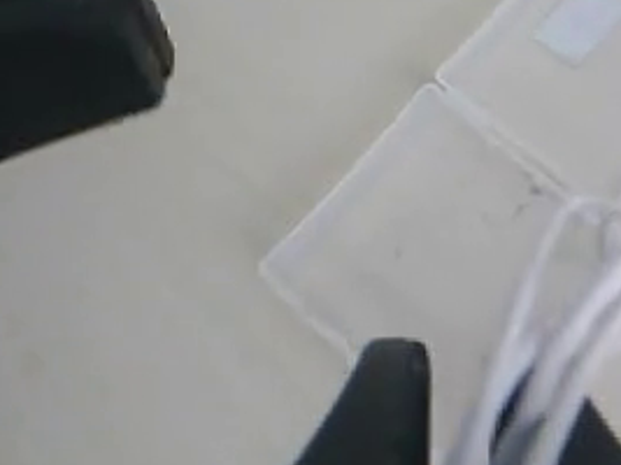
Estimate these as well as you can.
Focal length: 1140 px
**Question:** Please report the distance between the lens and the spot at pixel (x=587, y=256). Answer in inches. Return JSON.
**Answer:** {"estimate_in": 15}

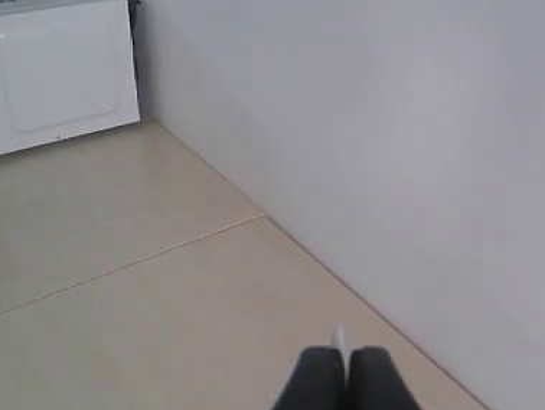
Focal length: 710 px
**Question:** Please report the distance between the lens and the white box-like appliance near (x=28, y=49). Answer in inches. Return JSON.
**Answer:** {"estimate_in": 50}

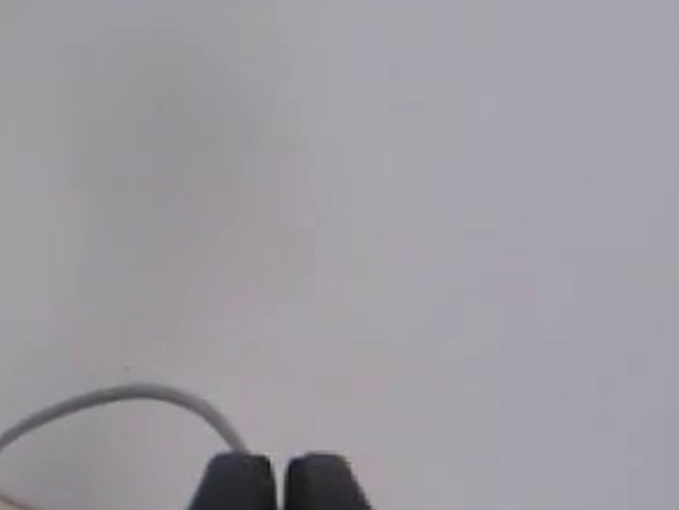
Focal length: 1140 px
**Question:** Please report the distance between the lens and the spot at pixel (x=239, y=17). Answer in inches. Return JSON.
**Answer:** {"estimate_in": 21}

